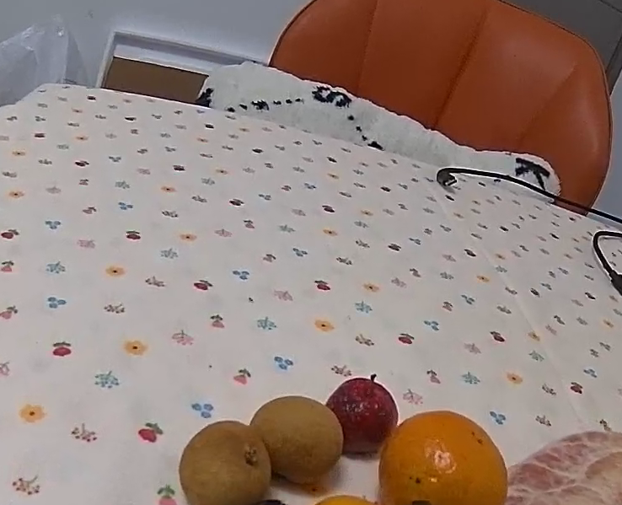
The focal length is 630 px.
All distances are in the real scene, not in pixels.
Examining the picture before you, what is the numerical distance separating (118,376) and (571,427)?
0.605 feet

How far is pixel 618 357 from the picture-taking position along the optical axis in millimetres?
314

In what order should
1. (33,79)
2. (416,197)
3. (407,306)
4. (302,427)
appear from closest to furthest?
1. (302,427)
2. (407,306)
3. (416,197)
4. (33,79)

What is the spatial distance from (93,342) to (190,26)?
1.512 meters

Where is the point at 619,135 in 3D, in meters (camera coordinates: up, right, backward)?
(0.359, 0.846, -1.593)

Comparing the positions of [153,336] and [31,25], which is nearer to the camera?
[153,336]

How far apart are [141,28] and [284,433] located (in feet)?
5.200

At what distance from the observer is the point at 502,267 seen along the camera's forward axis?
36.5cm

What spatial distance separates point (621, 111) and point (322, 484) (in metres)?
1.735

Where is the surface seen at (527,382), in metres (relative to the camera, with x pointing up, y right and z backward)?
(-0.056, 0.096, -0.264)

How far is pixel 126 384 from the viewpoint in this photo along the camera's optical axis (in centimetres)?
19.4

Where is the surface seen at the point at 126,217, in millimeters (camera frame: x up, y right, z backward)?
(18, -86, -288)

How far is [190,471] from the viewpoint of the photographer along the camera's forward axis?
6.00 inches

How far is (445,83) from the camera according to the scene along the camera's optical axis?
86.9 centimetres

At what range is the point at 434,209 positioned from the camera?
0.415 meters

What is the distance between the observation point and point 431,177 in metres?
0.475

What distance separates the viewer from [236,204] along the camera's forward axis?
0.332 meters

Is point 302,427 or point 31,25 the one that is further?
point 31,25

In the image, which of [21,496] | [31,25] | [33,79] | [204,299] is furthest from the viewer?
[31,25]

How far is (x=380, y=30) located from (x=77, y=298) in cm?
72.6

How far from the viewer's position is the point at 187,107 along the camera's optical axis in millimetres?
453

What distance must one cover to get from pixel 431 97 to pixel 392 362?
2.285 ft

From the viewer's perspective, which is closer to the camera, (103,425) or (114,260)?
(103,425)
